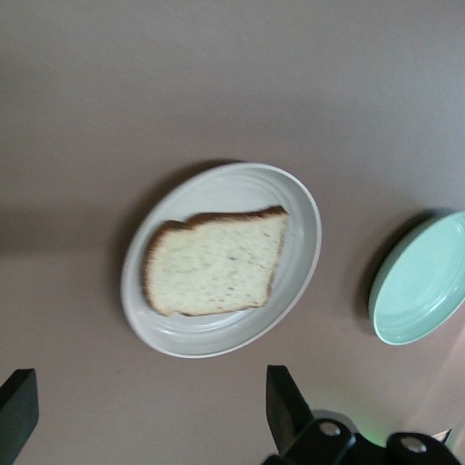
Is the breadth of the plate seen at column 237, row 187 smaller than 8 centimetres? Reply YES or NO.
Answer:
NO
If you stretched a string from the bread slice seen at column 210, row 264 straight to the plate seen at column 237, row 187, how long would it be? I need it in centimetres.
Answer:
7.3 centimetres
